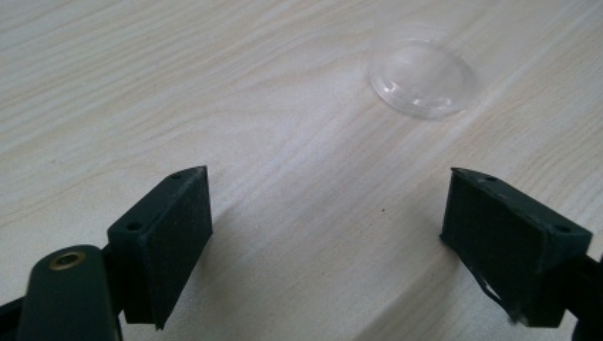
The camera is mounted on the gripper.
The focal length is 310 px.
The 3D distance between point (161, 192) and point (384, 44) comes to 5 inches.
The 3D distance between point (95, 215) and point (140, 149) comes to 1 inch.
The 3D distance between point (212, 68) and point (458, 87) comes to 4 inches.
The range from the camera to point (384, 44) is 6 inches.
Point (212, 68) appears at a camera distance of 5 inches.
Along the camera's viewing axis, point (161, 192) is 3 inches out.
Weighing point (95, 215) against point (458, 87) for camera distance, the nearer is point (95, 215).
